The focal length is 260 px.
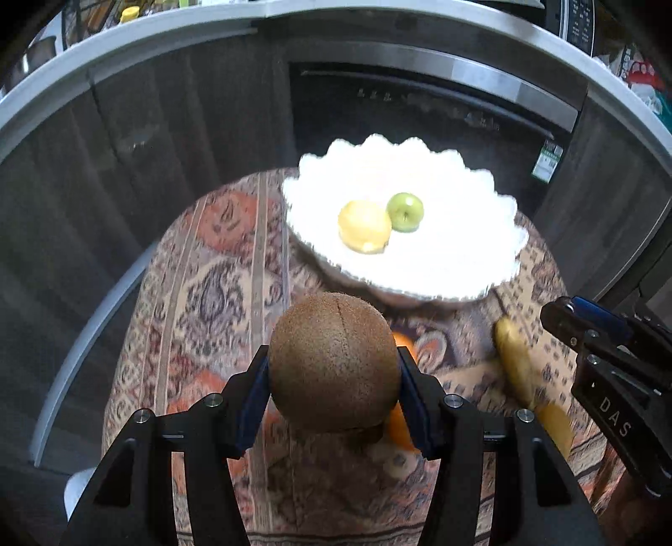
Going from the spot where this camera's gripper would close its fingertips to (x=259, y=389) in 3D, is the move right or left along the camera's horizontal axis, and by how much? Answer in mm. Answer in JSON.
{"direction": "left", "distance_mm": 27}

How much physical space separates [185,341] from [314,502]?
0.20 meters

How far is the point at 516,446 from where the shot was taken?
0.05 meters

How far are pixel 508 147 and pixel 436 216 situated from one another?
25.3cm

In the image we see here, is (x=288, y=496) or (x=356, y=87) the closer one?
(x=288, y=496)

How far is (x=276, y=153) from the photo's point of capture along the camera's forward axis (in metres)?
0.61

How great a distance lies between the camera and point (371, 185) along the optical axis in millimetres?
350

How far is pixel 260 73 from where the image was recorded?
411 mm

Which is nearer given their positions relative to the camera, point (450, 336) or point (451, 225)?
point (450, 336)

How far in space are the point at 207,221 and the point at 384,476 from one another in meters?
0.38

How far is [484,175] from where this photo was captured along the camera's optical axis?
296 mm

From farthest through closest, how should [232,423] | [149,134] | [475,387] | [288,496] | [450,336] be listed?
[149,134]
[450,336]
[475,387]
[288,496]
[232,423]

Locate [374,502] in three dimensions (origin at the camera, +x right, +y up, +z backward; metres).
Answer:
(0.033, -0.172, -0.148)

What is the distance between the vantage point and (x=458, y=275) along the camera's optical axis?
0.880 feet

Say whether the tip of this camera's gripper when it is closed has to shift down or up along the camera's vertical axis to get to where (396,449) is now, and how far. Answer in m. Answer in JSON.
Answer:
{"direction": "down", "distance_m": 0.099}

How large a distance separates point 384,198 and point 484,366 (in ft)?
0.83

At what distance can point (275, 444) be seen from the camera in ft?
0.59

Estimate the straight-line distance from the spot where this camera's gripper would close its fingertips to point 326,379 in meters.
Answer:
0.05

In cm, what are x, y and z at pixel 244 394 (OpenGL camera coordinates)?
(-3.0, -3.7, -7.8)

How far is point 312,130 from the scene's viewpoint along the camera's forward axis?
1.771 ft

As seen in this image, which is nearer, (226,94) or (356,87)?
(226,94)

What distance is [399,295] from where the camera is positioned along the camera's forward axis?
195 mm

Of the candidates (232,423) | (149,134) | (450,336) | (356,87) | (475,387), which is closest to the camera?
(232,423)

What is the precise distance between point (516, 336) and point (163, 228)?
21.90 inches

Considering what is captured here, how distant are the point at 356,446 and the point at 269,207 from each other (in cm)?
31.7

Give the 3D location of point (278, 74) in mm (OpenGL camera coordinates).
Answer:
(-124, 480, -434)

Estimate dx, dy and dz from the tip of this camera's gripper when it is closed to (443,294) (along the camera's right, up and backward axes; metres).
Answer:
(0.089, 0.028, -0.064)
